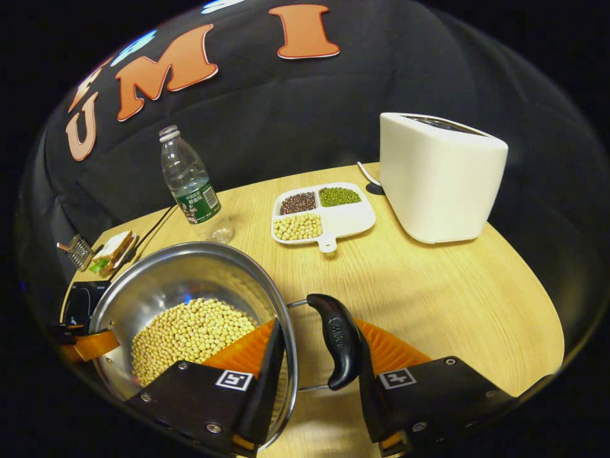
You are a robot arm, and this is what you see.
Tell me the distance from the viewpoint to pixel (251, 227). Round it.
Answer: 33 centimetres.
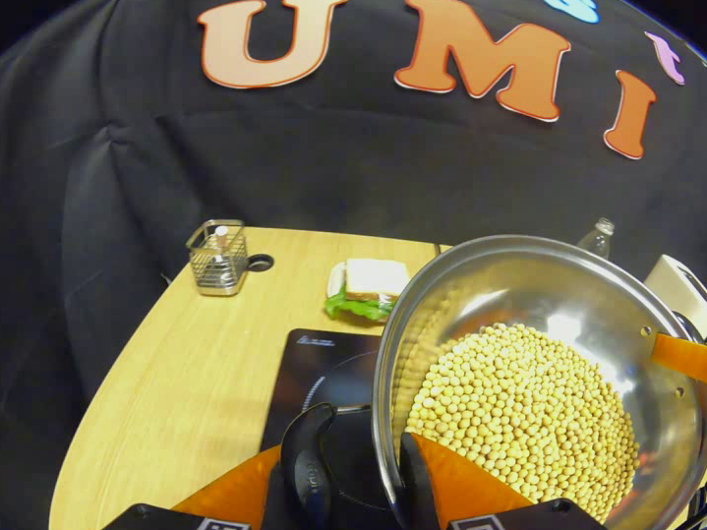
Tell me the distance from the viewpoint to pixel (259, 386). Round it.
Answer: 34 centimetres.
